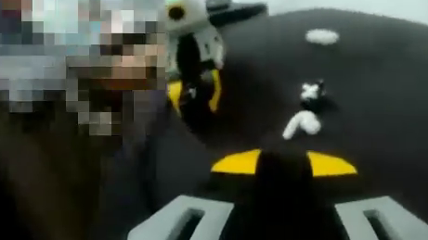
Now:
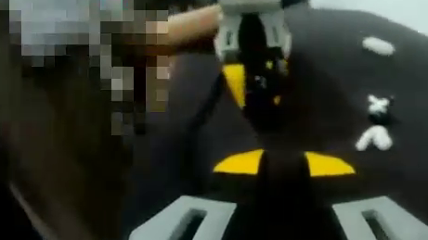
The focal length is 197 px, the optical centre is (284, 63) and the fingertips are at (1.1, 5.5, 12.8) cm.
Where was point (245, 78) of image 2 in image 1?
[180, 92]
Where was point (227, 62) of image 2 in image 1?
[170, 81]
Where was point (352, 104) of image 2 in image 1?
[286, 96]
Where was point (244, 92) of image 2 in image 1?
[179, 104]
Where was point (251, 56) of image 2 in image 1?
[186, 72]
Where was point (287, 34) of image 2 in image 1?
[219, 46]
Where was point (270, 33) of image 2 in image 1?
[203, 48]
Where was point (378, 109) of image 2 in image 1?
[308, 95]
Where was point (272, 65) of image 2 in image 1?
[207, 76]
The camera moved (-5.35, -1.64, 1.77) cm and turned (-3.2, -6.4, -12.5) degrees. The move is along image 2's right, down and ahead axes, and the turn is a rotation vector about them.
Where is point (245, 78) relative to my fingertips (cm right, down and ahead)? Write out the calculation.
Match in image 1: (180, 92)
Lens distortion: too large to triangulate
Depth ≈ 19.3 cm
Right of the camera = (x - centre x) * depth / focal length = (245 - 284) * 19.3 / 197 = -3.8 cm
Down from the camera = (y - centre y) * depth / focal length = (78 - 63) * 19.3 / 197 = 1.5 cm
Offset = (right, down, depth) - fingertips = (-3.8, 1.5, 19.3) - (1.1, 5.5, 12.8) = (-4.9, -4.0, 6.5) cm
If I closed now, would that point be between the fingertips? no
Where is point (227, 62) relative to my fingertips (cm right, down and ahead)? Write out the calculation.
Match in image 1: (170, 81)
Lens distortion: too large to triangulate
Depth ≈ 21.4 cm
Right of the camera = (x - centre x) * depth / focal length = (227 - 284) * 21.4 / 197 = -6.2 cm
Down from the camera = (y - centre y) * depth / focal length = (62 - 63) * 21.4 / 197 = -0.1 cm
Offset = (right, down, depth) - fingertips = (-6.2, -0.1, 21.4) - (1.1, 5.5, 12.8) = (-7.3, -5.6, 8.6) cm
If I closed now, would that point be between the fingertips? no
